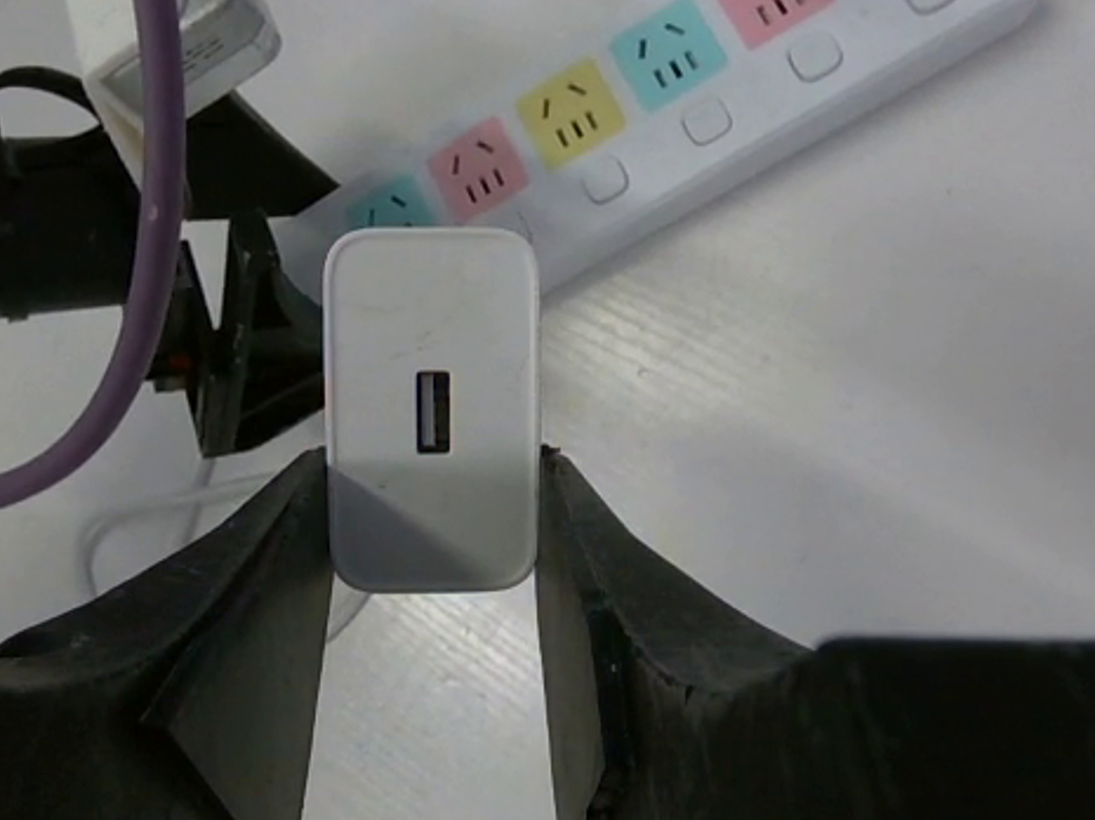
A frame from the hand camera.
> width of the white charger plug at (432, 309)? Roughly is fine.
3 cm
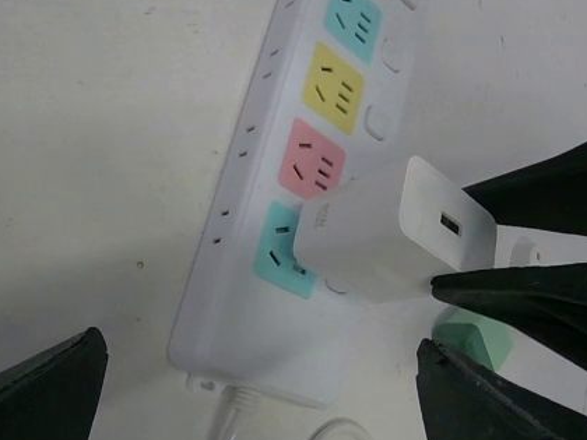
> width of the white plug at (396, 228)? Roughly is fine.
7 cm
